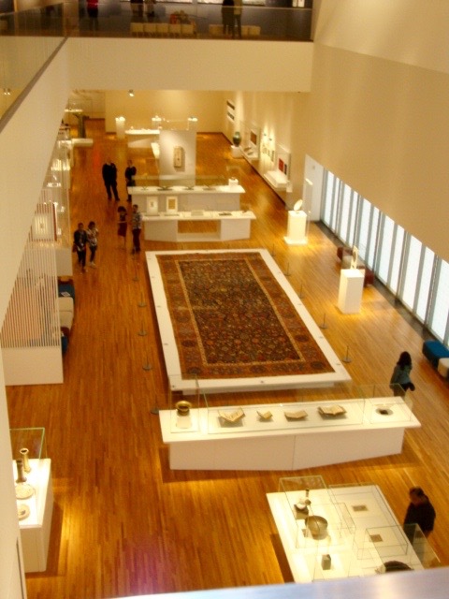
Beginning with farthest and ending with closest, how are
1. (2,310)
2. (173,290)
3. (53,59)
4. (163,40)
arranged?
(163,40) → (173,290) → (53,59) → (2,310)

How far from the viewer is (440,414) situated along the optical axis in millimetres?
12086

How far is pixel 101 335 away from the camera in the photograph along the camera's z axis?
1474 centimetres

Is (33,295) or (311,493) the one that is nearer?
(311,493)

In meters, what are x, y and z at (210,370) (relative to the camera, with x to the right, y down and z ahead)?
(-0.25, 1.33, 13.20)

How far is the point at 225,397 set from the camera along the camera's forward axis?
12531 mm

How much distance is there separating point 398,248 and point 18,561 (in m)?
13.1

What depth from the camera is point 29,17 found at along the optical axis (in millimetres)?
11273

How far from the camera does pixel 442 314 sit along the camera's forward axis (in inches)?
570

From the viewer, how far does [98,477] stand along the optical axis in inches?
401

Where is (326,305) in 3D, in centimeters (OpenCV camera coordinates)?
(242, 14, 1659)

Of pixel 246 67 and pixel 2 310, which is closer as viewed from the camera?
pixel 2 310

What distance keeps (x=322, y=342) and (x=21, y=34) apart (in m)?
8.12

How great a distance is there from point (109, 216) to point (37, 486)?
15208mm

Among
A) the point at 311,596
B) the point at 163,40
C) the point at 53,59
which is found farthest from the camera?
the point at 163,40

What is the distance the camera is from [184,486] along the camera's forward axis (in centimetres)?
1007

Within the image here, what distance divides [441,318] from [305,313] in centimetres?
295

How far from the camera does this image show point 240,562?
8.62 m

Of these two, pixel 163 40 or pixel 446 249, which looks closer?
pixel 446 249

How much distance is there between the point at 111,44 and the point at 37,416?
12.2m

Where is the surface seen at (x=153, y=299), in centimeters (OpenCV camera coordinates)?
(-164, -1, 1625)

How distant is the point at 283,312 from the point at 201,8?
32.5 ft

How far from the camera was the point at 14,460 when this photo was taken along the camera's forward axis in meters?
8.99
